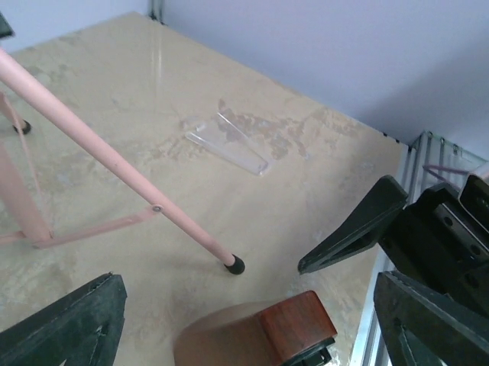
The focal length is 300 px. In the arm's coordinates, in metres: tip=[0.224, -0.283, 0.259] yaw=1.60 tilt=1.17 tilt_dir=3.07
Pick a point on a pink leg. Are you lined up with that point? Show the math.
Pink leg: at (14, 75)
Going straight down, the gripper lands: below the image
Error right in the image ≈ -0.125 m
Error up in the image ≈ 0.110 m
Image right, in the arm's axes = (cos(yaw), sin(yaw)) = (cos(1.60), sin(1.60)) = (-0.029, 1.000)
Image up, in the arm's axes = (-sin(yaw), cos(yaw)) = (-1.000, -0.029)
Move = error right * image right + error up * image up = -0.125 * (-0.029, 1.000) + 0.110 * (-1.000, -0.029) = (-0.106, -0.128) m
Goal = tip + move = (0.224, -0.283) + (-0.106, -0.128) = (0.118, -0.411) m
Length of the move = sqrt((-0.106)^2 + (-0.128)^2) = 0.166 m
Lined up (within 0.02 m)? 0.166 >= 0.02, so no
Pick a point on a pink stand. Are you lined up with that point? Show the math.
Pink stand: at (14, 194)
Going straight down, the gripper lands: below the image
Error right in the image ≈ -0.162 m
Error up in the image ≈ 0.109 m
Image right, in the arm's axes = (cos(yaw), sin(yaw)) = (cos(1.60), sin(1.60)) = (-0.029, 1.000)
Image up, in the arm's axes = (-sin(yaw), cos(yaw)) = (-1.000, -0.029)
Move = error right * image right + error up * image up = -0.162 * (-0.029, 1.000) + 0.109 * (-1.000, -0.029) = (-0.104, -0.165) m
Goal = tip + move = (0.224, -0.283) + (-0.104, -0.165) = (0.120, -0.448) m
Length of the move = sqrt((-0.104)^2 + (-0.165)^2) = 0.195 m
Lined up (within 0.02 m)? 0.195 >= 0.02, so no
